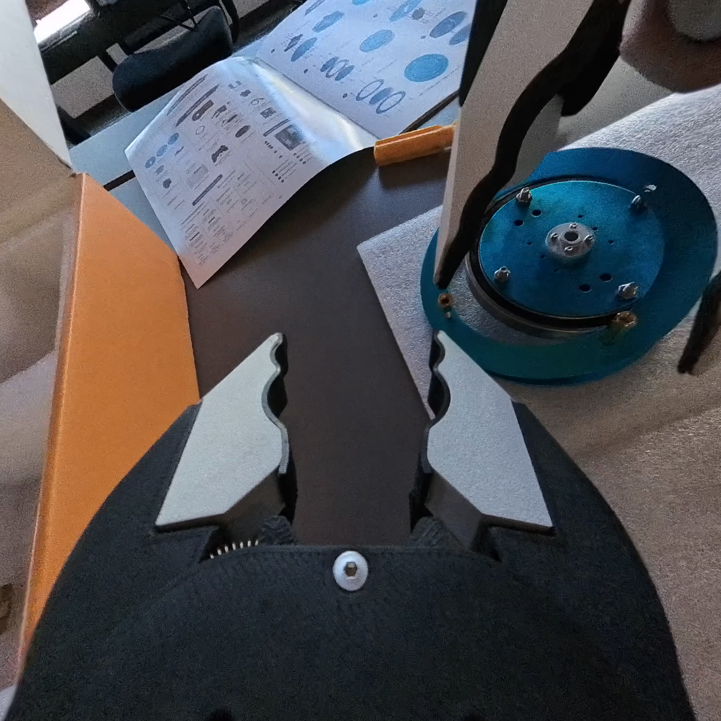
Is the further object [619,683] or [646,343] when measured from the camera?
[646,343]

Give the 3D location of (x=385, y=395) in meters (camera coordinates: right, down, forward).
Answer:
(0.015, 0.020, 0.173)

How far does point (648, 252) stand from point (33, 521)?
381mm

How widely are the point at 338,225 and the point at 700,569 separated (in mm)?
264

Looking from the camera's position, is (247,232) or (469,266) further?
(247,232)

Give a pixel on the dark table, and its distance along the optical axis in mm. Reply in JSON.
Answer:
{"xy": [331, 312], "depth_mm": 207}

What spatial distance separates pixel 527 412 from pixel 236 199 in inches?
11.40

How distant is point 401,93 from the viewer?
0.903 feet

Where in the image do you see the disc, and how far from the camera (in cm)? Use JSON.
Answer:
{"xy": [566, 273], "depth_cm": 14.3}

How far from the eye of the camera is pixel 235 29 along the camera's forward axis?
126.2cm

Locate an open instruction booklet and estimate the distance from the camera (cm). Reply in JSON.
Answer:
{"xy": [253, 156], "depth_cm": 27.8}

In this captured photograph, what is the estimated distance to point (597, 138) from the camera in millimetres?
196

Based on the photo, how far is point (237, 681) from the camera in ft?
0.130

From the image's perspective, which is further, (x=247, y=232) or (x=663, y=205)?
(x=247, y=232)

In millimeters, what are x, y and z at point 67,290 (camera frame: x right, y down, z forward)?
(-147, -35, 152)

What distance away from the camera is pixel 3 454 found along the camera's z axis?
173 millimetres

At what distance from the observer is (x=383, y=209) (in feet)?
0.756

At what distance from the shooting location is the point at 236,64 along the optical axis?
1.178 feet

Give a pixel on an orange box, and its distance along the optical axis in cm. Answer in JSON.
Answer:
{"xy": [117, 312], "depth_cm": 17.3}

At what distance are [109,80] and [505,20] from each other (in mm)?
3370

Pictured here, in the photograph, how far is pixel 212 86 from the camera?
0.346m
